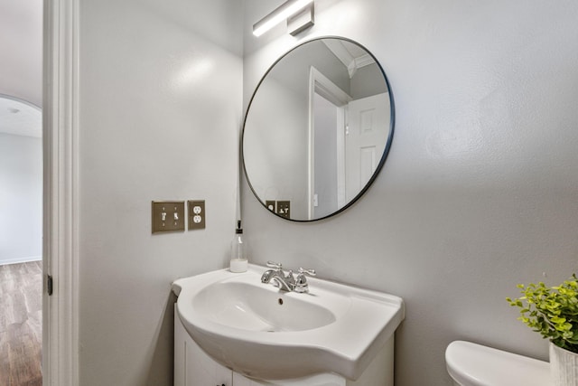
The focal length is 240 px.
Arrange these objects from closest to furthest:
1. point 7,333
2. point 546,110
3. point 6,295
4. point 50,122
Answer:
1. point 546,110
2. point 50,122
3. point 7,333
4. point 6,295

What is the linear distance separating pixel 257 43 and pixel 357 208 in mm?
988

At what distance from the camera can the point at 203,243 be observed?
111cm

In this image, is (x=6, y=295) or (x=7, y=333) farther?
(x=6, y=295)

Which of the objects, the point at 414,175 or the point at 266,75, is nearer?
the point at 414,175

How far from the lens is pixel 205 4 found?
1.14 metres

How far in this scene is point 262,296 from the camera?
0.95m

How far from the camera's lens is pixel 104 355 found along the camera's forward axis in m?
0.83

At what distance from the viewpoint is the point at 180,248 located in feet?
3.37

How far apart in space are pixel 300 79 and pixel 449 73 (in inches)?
22.9

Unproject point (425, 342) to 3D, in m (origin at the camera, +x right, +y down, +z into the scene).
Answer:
(0.42, 0.46, 0.74)

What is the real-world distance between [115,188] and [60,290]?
0.35m

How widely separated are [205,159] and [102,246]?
1.68ft

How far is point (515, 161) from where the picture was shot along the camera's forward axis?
622 mm

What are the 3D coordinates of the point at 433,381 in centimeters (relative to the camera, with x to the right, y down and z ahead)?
(43, 56, 72)

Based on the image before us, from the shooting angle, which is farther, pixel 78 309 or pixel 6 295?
pixel 6 295

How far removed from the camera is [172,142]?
3.29 ft

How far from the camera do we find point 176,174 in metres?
1.02

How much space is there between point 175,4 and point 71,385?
4.76 ft

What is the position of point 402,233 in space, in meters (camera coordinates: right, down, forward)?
(0.37, 0.13, 0.79)

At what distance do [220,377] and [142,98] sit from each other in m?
1.00

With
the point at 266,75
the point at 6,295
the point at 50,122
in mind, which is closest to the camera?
the point at 50,122

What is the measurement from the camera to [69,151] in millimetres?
761
